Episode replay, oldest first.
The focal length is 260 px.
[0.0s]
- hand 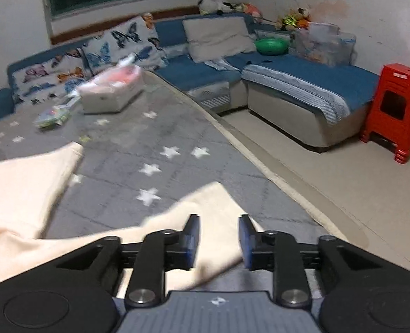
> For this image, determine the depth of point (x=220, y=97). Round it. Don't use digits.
Six feet
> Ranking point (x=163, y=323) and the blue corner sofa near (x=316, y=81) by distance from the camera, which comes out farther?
The blue corner sofa near (x=316, y=81)
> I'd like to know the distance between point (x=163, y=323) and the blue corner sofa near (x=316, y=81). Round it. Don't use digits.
Five feet
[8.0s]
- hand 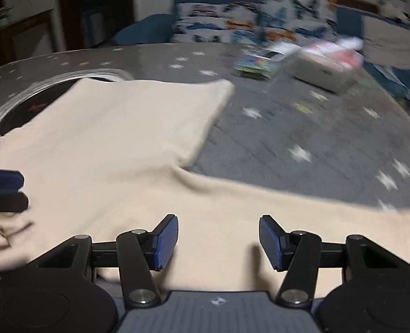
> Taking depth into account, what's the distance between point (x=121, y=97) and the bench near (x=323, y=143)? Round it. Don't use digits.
One foot
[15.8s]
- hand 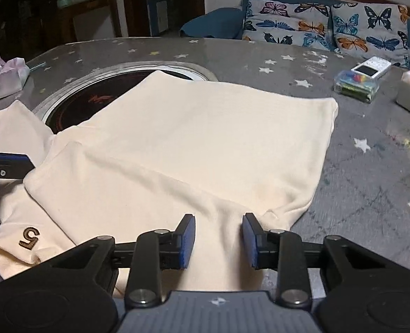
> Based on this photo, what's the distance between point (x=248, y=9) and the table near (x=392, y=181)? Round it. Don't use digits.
Six feet
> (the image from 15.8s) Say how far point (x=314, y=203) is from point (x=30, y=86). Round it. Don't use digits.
Two feet
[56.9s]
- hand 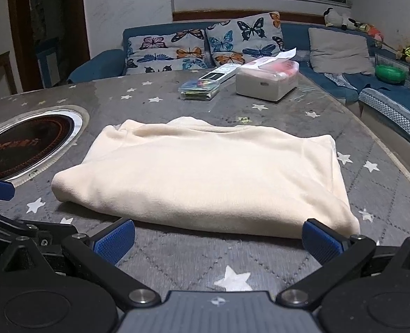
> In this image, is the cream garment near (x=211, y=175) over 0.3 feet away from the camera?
Yes
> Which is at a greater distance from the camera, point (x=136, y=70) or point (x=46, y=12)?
Point (x=46, y=12)
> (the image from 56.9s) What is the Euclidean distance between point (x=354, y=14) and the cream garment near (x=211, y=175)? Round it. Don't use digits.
Eleven feet
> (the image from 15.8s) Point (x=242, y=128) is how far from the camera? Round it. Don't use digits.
One foot
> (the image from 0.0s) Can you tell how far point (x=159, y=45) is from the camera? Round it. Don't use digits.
Six feet
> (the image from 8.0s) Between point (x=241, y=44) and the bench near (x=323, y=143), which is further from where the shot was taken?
Point (x=241, y=44)
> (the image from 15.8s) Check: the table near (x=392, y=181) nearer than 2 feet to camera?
Yes
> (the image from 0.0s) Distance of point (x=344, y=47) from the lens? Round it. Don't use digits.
Five feet
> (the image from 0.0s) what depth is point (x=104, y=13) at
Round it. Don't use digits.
Seven feet
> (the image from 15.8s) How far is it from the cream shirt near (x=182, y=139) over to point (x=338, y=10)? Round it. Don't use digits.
Six feet
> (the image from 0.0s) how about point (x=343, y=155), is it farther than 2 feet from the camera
Yes
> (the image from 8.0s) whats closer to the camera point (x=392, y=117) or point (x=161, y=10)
Point (x=392, y=117)
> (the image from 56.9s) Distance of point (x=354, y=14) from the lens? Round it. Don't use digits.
Seven feet
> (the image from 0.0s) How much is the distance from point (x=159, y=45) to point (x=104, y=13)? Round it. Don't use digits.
Three feet
